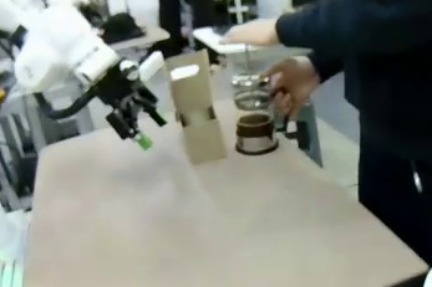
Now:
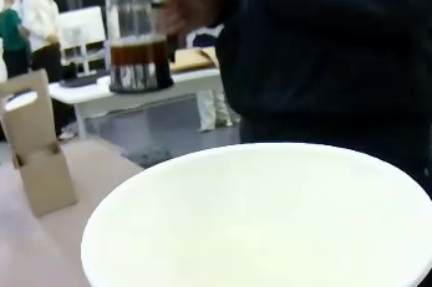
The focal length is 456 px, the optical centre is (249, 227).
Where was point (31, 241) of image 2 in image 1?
[188, 184]
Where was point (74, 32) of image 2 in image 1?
out of view
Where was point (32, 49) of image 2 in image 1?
out of view
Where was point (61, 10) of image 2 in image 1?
out of view
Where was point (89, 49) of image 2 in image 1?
out of view
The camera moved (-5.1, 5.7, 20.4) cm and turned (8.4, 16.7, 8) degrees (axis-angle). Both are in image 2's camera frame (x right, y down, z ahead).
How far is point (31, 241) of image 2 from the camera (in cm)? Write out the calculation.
In image 1: (188, 184)
Lens distortion: too large to triangulate
Estimated depth ≈ 63.8 cm
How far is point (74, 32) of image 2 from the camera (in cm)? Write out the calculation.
In image 1: out of view, so can't triangulate
Estimated depth ≈ 457.6 cm
